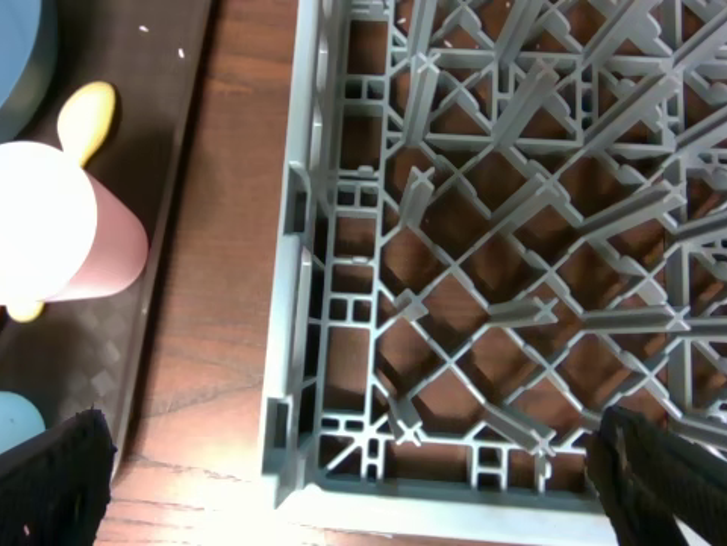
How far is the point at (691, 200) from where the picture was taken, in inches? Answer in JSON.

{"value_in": 11.7}

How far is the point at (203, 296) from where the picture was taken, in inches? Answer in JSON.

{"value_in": 11.7}

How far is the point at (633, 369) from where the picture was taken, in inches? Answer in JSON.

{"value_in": 11.0}

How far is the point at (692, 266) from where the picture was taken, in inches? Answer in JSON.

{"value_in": 11.4}

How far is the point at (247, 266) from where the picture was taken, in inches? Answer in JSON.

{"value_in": 11.8}

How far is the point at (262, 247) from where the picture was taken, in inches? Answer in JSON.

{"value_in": 11.9}

